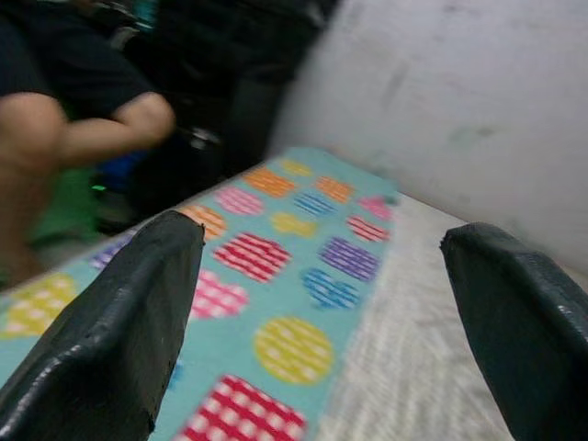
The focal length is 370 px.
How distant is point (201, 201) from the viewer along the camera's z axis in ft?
2.844

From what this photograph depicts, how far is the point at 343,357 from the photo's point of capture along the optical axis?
0.595 metres

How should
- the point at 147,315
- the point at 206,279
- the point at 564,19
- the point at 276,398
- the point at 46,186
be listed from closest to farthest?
the point at 147,315, the point at 276,398, the point at 206,279, the point at 46,186, the point at 564,19

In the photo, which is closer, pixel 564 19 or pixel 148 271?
pixel 148 271

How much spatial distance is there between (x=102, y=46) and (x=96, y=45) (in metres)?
0.014

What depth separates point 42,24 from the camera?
869 millimetres

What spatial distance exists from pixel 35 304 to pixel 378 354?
525 millimetres

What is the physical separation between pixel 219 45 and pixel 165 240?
3.631 feet

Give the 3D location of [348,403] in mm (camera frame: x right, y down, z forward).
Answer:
(79, 264, 527)

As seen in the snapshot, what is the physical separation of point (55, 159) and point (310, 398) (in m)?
0.680

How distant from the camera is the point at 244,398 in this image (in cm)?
48.8

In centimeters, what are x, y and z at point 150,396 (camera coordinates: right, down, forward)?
(-2.7, 3.4, 7.1)

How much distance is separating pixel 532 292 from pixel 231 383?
49.8 centimetres

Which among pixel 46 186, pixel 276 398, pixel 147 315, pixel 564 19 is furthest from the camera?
pixel 564 19

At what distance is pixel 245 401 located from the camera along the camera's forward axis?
48.3 cm

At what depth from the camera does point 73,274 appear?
579 millimetres

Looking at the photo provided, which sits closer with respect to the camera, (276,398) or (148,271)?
(148,271)

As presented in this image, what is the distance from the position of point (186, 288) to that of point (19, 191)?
86.7cm

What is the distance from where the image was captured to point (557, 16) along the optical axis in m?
1.038

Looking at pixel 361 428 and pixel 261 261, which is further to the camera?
pixel 261 261

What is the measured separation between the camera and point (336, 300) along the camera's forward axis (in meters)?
0.711

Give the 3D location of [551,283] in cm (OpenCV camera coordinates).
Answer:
(4.7, 1.2, 6.7)

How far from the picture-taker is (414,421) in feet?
1.758
